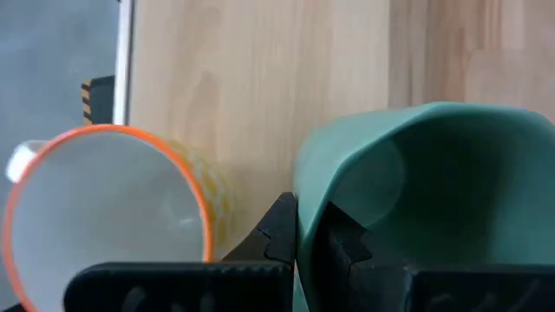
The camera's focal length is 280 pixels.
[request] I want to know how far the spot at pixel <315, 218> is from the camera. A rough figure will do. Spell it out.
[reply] Eight centimetres.
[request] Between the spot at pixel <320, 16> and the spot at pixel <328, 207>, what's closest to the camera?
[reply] The spot at pixel <328, 207>.
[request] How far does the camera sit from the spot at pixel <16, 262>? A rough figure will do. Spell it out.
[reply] Ten centimetres.
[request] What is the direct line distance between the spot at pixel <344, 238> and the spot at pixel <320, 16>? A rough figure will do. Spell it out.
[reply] Eighteen centimetres.
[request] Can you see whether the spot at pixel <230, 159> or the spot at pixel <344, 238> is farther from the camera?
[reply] The spot at pixel <230, 159>.
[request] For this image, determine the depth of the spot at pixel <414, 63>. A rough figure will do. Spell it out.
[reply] Twenty-four centimetres.
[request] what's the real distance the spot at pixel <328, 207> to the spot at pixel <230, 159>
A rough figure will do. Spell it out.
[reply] Thirteen centimetres.
